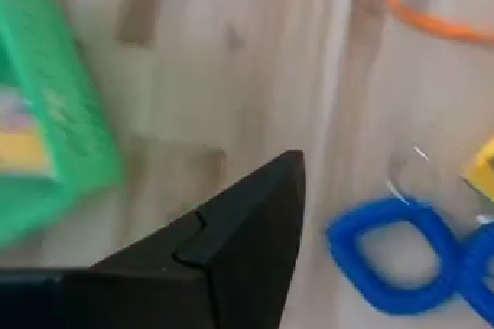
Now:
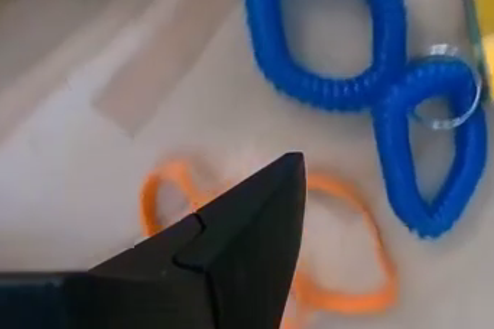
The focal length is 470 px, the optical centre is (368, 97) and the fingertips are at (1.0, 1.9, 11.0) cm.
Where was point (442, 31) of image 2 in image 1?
[472, 210]
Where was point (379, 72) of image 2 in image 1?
[448, 265]
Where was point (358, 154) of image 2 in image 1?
[473, 325]
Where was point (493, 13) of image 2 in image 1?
[490, 184]
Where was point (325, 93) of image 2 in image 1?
[425, 298]
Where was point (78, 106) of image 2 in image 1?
out of view
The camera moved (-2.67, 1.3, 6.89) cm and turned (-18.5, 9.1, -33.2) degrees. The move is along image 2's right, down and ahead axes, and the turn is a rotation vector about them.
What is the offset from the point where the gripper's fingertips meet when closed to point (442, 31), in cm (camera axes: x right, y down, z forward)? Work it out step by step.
Same point in image 1: (472, 210)
Lens distortion: small
Corrected for the turn = (472, 210) rotated by (18.5, -9.1, 33.2) degrees = (364, 79)
Shift in x = 364 - 442 = -78 px
Pixels from centre = 364 - 368 = -4 px
Depth = (focal length * move right - pixels from centre * move ahead) / shift = (470 * (-2.67) - (-4) * 6.89) / (-78) = (-1254.9 - (-27.56)) / (-78) = -1227.34 / (-78) = 15.7 cm
Right of the camera = (x - centre x) * depth / focal length = (442 - 368) * 15.7 / 470 = 2.5 cm
Down from the camera = (y - centre y) * depth / focal length = (31 - 97) * 15.7 / 470 = -2.2 cm
Offset = (right, down, depth) - fingertips = (2.5, -2.2, 15.7) - (1.0, 1.9, 11.0) = (1.5, -4.1, 4.7) cm
Between the fingers? no
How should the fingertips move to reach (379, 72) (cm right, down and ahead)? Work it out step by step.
Same point in image 1: (448, 265)
Lens distortion: small
Corrected for the turn = (448, 265) rotated by (18.5, -9.1, 33.2) degrees = (317, 108)
Shift in x = 317 - 379 = -62 px
Pixels from centre = 317 - 368 = -51 px
Depth = (focal length * move right - pixels from centre * move ahead) / shift = (470 * (-2.67) - (-51) * 6.89) / (-62) = (-1254.9 - (-351.39)) / (-62) = -903.51 / (-62) = 14.6 cm
Right of the camera = (x - centre x) * depth / focal length = (379 - 368) * 14.6 / 470 = 0.3 cm
Down from the camera = (y - centre y) * depth / focal length = (72 - 97) * 14.6 / 470 = -0.8 cm
Offset = (right, down, depth) - fingertips = (0.3, -0.8, 14.6) - (1.0, 1.9, 11.0) = (-0.7, -2.7, 3.6) cm
Between the fingers? no
